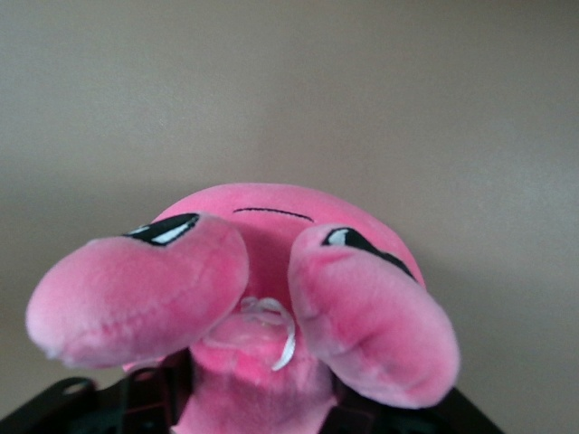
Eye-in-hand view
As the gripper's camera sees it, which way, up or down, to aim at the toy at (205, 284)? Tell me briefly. Needs to go up.
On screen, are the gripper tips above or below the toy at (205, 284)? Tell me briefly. The gripper tips appear below the toy at (205, 284) in the photo.
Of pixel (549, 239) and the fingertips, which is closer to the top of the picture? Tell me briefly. Pixel (549, 239) is nearer the top of the picture than the fingertips.
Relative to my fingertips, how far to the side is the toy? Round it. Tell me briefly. Around 2 cm to the left.
